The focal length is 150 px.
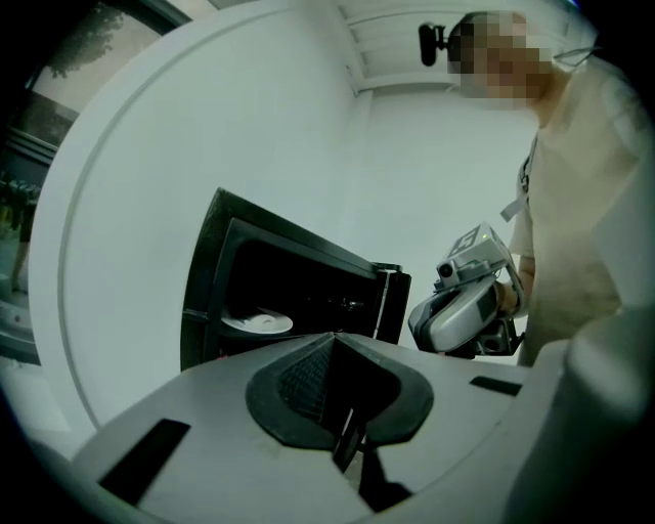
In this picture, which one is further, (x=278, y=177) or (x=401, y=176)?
(x=401, y=176)

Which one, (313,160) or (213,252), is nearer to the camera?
(213,252)

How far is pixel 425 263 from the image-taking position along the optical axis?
65.9 cm

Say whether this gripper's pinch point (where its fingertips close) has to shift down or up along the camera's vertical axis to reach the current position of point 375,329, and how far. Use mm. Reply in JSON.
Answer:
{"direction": "down", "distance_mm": 112}

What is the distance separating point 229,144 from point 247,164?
0.300ft

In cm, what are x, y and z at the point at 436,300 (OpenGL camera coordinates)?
(12.8, -4.8, -15.9)

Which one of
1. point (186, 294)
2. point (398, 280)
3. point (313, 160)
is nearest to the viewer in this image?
point (186, 294)

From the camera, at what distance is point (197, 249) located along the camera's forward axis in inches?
4.08

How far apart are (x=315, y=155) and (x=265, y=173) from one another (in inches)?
13.73

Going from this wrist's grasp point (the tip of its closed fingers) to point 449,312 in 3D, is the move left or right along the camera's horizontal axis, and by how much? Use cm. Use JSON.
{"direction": "right", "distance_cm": 9.2}

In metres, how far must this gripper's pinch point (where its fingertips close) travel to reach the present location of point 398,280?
0.276

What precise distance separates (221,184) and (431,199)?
0.935m

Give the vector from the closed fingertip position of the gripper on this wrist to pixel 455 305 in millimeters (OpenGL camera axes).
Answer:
(103, 13, 0)

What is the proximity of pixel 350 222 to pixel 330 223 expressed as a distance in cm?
11.6

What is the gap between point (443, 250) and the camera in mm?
635

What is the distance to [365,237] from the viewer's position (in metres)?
0.790

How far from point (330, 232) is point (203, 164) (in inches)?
25.75

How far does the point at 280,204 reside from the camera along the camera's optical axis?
2.040ft

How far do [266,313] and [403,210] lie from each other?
78.1cm

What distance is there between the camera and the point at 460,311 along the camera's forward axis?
3.97 inches

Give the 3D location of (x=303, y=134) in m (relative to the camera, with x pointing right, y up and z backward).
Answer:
(-0.127, 0.627, -0.643)

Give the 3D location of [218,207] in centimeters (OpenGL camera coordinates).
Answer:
(-9.5, 4.5, -11.2)

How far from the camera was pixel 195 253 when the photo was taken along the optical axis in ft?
0.339

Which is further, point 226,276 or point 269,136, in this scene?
point 269,136

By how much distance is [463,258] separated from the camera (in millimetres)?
161

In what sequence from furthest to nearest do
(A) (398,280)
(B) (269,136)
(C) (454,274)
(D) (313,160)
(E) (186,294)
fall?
(D) (313,160), (B) (269,136), (A) (398,280), (C) (454,274), (E) (186,294)

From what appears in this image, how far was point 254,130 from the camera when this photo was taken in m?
0.443
